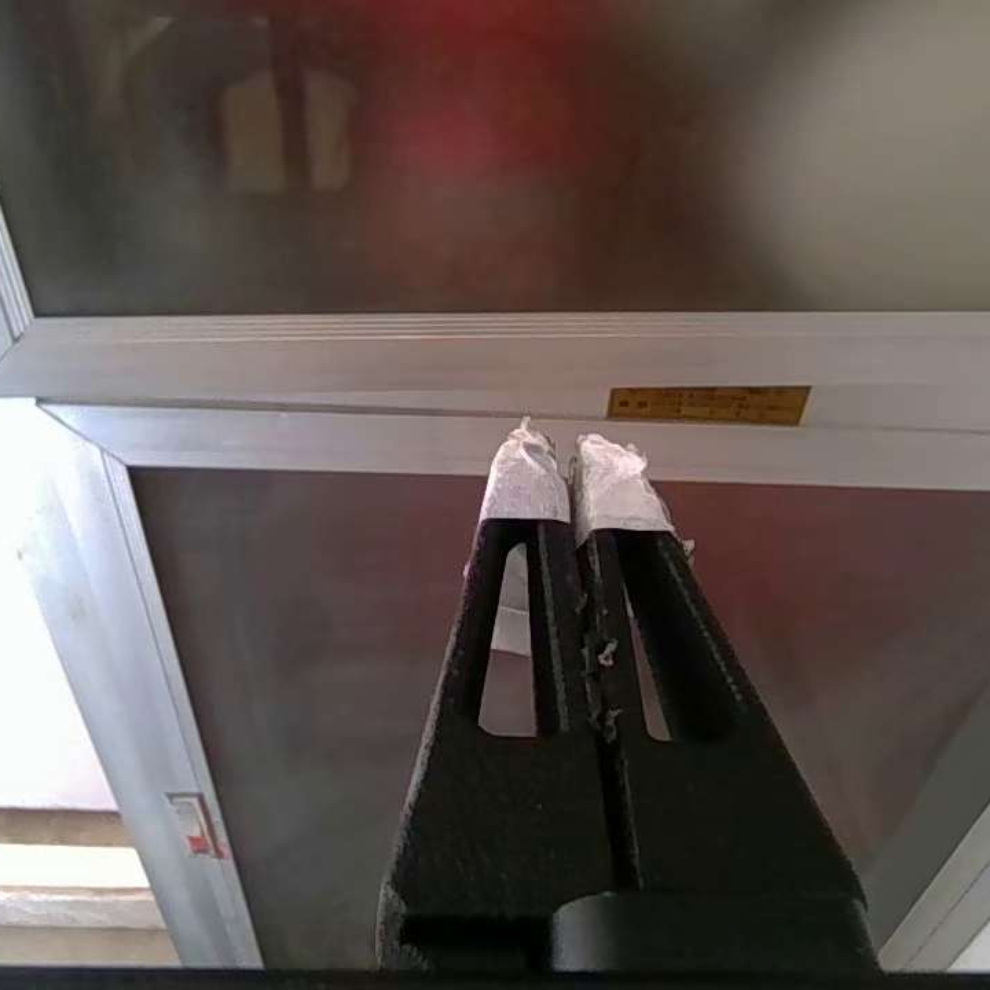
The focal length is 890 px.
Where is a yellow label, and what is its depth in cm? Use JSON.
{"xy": [710, 403], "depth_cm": 38.6}
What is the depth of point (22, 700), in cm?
86.3
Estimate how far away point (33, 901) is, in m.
1.04
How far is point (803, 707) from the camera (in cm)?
53.2
